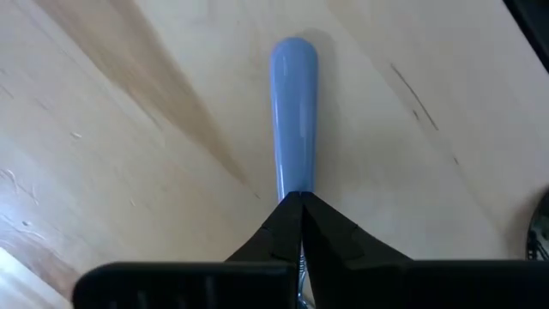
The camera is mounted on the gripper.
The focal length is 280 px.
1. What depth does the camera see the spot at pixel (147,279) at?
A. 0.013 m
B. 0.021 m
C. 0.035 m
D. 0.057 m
C
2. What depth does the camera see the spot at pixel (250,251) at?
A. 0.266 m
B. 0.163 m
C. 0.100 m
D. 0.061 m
D
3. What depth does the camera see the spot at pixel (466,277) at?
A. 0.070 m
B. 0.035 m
B
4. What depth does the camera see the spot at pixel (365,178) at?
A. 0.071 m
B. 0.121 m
B
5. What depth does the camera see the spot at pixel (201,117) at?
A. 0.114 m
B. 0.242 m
A
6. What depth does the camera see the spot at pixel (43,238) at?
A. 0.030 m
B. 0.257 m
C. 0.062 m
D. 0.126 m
D
